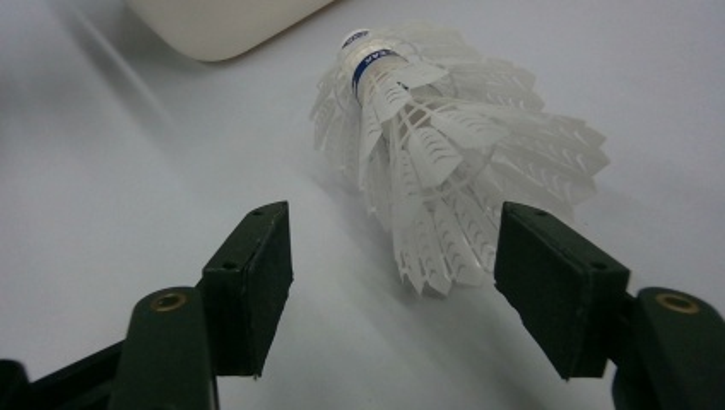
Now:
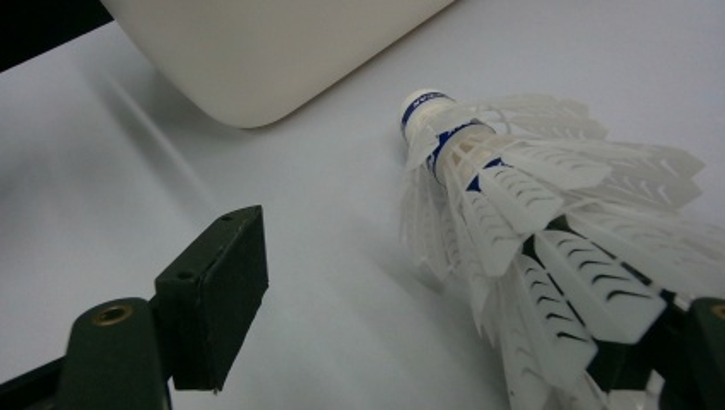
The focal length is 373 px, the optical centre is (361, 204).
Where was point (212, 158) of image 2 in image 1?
[174, 87]
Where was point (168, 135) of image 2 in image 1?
[134, 67]
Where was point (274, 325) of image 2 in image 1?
[217, 220]
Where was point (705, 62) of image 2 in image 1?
[605, 23]
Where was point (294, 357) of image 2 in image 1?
hidden
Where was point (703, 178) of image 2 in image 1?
[578, 115]
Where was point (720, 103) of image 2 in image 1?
[607, 57]
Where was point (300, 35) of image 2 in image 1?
out of view
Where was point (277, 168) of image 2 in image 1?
[232, 97]
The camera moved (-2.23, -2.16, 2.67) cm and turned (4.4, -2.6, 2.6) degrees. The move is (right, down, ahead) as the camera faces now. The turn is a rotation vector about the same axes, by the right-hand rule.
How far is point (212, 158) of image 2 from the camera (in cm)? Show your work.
In image 1: (174, 87)
Lens distortion: small
Without the rotation = (174, 87) rotated by (-4.4, 2.6, -2.6) degrees = (194, 128)
Parallax in y = 128 - 158 = -30 px
Pixels from centre = 128 - 204 = -76 px
Depth = (focal length * move down - pixels from centre * move ahead) / parallax = (373 * (-2.16) - (-76) * 2.67) / (-30) = (-805.68 - (-202.92)) / (-30) = -602.76 / (-30) = 20.1 cm
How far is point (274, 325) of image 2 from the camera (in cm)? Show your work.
In image 1: (217, 220)
Lens distortion: small
Without the rotation = (217, 220) rotated by (-4.4, 2.6, -2.6) degrees = (237, 254)
Parallax in y = 254 - 325 = -71 px
Pixels from centre = 254 - 204 = 50 px
Depth = (focal length * move down - pixels from centre * move ahead) / parallax = (373 * (-2.16) - 50 * 2.67) / (-71) = (-805.68 - 133.5) / (-71) = -939.18 / (-71) = 13.2 cm
